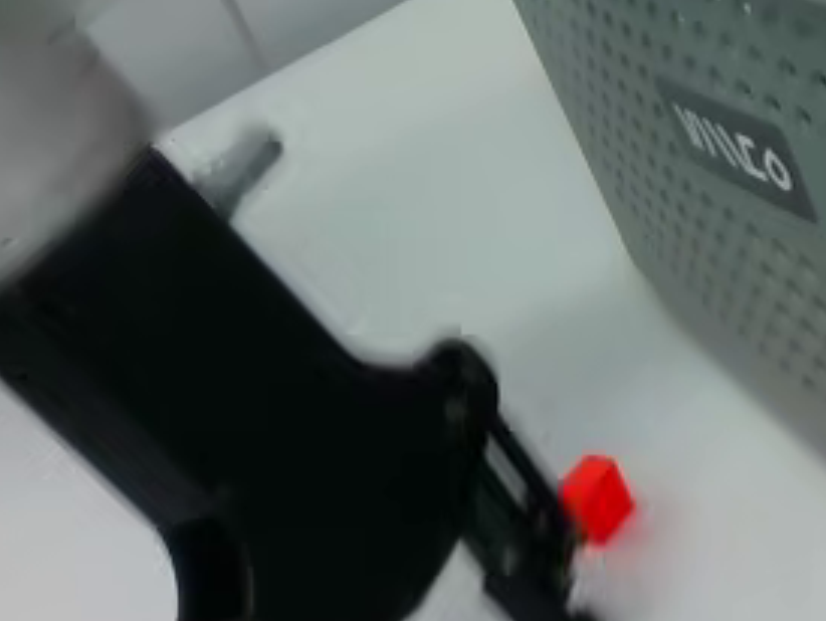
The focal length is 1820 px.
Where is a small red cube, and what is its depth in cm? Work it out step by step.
Position in the image: (598, 498)
Edge pixels: (571, 471), (622, 522)
Apparent size = √((622 − 571)² + (522 − 471)²) = 72 px
Real size ≈ 1.7 cm
Depth = focal length × real size ÷ apparent size = 1820 × 1.7 ÷ 72 = 43.0 cm
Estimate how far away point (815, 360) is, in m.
0.370
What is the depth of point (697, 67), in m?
0.341
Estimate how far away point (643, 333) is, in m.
0.489
